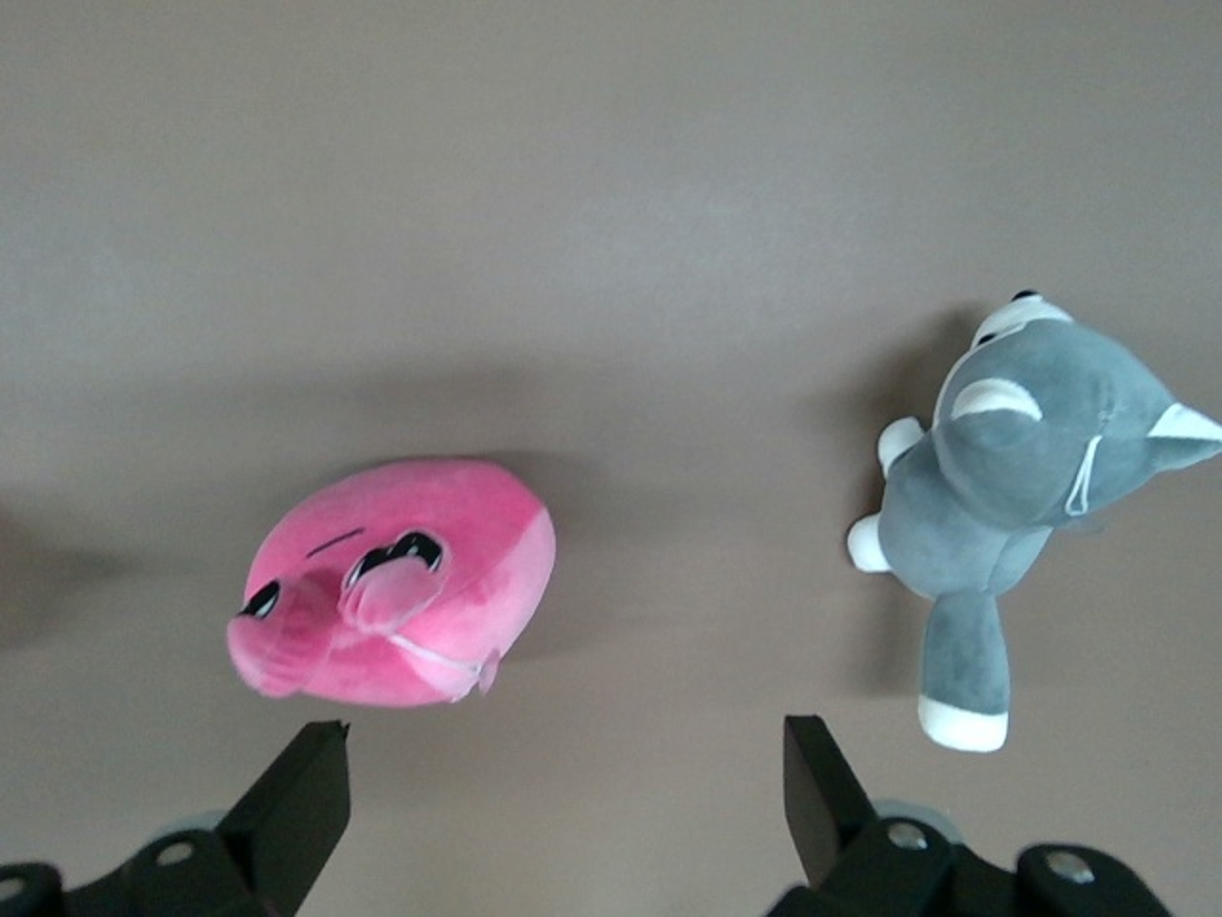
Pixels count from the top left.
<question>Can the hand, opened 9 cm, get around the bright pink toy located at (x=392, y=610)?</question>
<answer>no</answer>
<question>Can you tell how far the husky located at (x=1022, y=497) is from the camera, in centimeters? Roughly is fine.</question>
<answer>roughly 39 cm</answer>
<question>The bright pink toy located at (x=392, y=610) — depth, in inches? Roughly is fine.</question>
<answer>roughly 13 in</answer>
